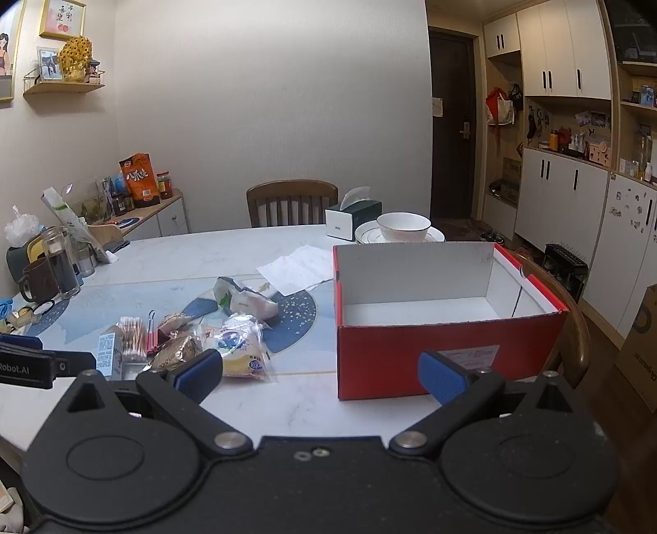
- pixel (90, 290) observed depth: 613 mm
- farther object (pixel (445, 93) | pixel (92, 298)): Pixel (445, 93)
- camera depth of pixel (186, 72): 1132 mm
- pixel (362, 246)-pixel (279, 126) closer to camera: Pixel (362, 246)
